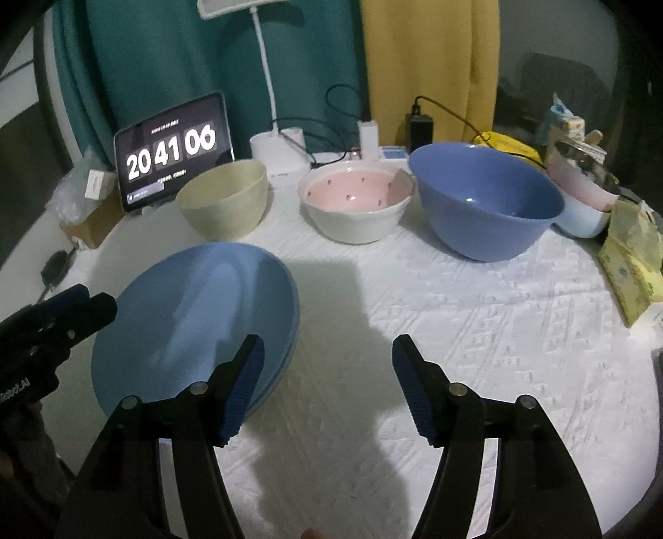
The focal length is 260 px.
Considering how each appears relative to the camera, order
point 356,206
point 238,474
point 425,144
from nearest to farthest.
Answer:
point 238,474
point 356,206
point 425,144

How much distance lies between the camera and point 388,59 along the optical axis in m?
0.28

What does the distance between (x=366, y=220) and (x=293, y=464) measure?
0.647 feet

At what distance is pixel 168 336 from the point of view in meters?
0.20

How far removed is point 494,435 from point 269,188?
1.296 ft

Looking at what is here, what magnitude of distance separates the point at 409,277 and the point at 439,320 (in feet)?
0.17

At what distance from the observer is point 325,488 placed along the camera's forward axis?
114 mm

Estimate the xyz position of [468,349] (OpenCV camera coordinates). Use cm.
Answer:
(10.9, 6.1, 17.0)

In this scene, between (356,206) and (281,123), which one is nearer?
(356,206)

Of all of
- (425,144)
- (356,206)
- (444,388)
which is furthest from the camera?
(425,144)

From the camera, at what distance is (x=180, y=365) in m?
0.18

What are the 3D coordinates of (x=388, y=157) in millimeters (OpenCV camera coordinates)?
(94, -178, 367)

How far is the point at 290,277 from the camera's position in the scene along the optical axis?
0.19 meters

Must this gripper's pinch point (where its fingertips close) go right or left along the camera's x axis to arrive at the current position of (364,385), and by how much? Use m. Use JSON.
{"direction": "right", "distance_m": 0.024}

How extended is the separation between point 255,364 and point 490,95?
0.49 meters

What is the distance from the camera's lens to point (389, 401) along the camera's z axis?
15.3cm

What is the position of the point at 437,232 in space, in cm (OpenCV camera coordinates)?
(10.7, -3.7, 23.2)

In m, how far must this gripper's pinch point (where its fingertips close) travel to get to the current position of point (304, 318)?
0.08

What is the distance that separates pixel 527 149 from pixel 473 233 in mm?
298

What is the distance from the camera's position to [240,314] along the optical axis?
0.21m

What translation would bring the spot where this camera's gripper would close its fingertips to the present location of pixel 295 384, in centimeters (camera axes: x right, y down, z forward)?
(-2.5, 4.6, 4.1)

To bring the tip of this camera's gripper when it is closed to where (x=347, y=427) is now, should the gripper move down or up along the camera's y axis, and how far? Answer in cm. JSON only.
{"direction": "down", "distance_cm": 6.6}

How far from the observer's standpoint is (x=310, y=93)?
36.3cm

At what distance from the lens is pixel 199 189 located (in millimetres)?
304

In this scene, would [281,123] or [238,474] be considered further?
[281,123]

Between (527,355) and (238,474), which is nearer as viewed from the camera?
(238,474)

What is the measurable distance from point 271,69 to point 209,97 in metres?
0.13
